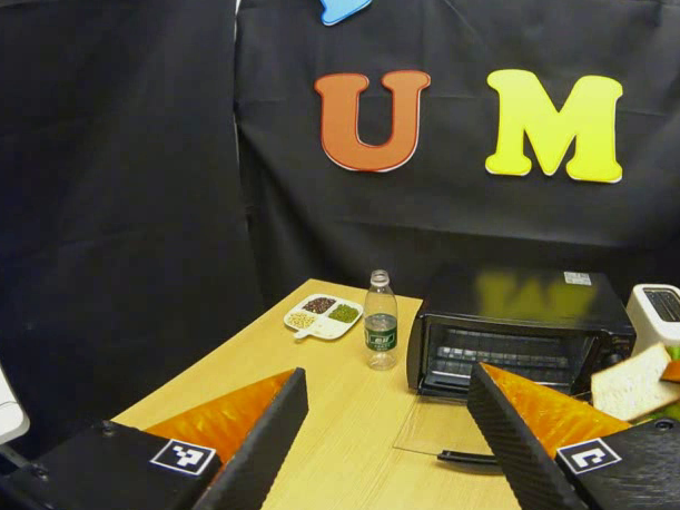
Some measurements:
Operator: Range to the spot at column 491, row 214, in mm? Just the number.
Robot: 807
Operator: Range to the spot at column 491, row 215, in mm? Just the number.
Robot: 808
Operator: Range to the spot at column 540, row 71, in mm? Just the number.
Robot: 639
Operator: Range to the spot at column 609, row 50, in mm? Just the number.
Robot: 536
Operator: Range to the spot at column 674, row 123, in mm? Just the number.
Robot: 508
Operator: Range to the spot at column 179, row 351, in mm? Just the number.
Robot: 962
